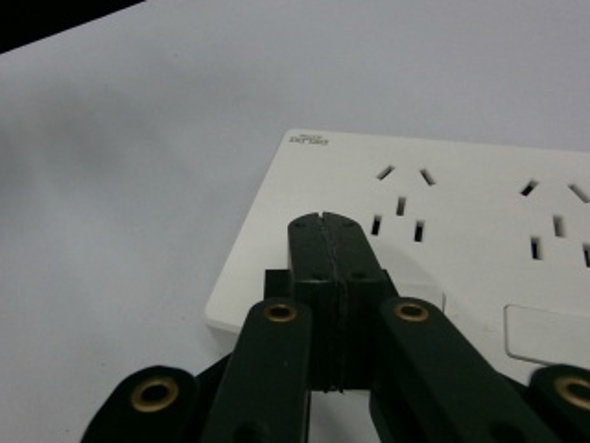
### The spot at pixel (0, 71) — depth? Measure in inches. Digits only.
11.1

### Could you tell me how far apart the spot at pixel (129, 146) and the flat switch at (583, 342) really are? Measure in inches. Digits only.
7.9

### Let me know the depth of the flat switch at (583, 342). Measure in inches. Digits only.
3.7

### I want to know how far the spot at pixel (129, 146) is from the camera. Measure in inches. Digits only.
8.1

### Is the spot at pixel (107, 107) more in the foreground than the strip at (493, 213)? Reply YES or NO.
NO

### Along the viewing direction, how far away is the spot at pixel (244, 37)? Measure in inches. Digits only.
10.5

